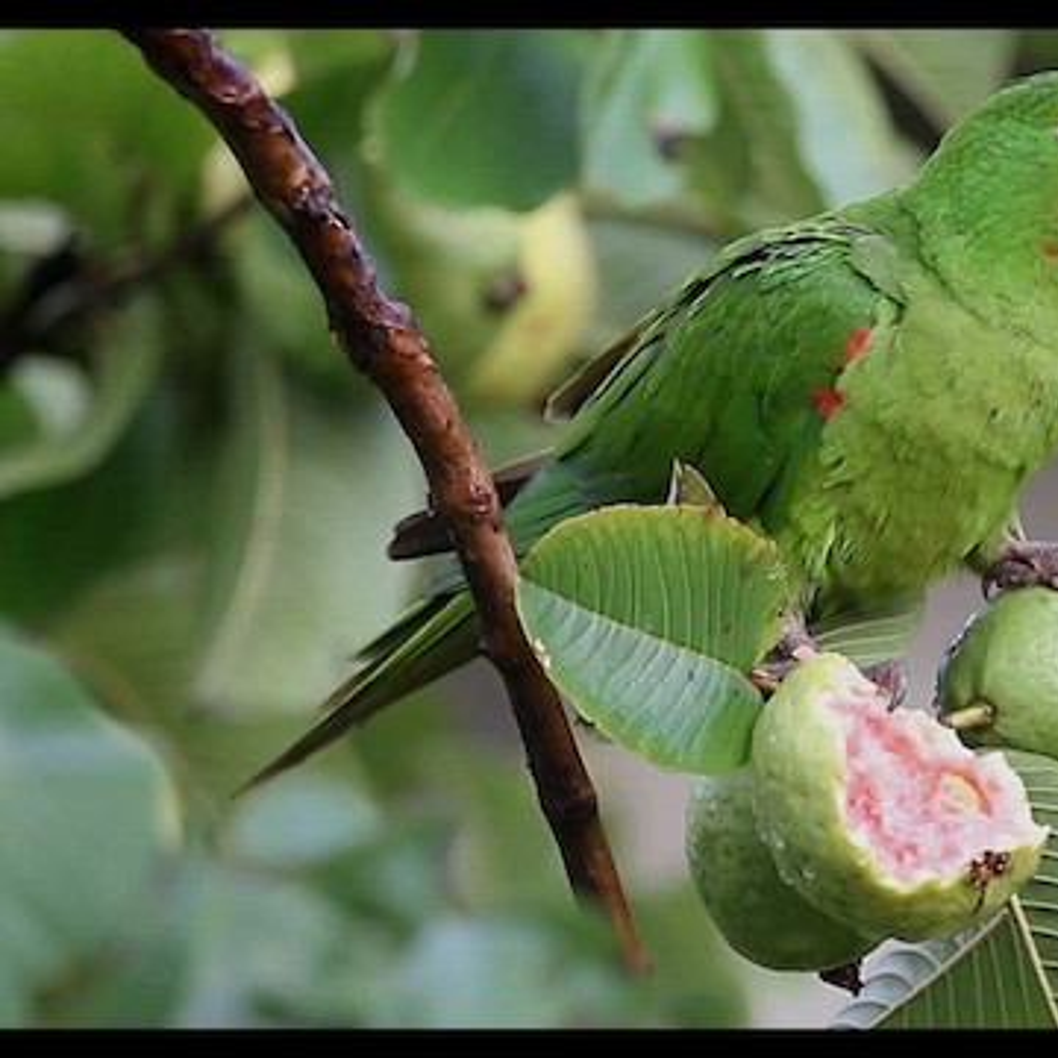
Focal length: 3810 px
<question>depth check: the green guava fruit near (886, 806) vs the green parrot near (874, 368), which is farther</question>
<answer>The green parrot</answer>
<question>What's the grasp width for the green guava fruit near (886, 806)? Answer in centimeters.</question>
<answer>~6.6 centimeters</answer>
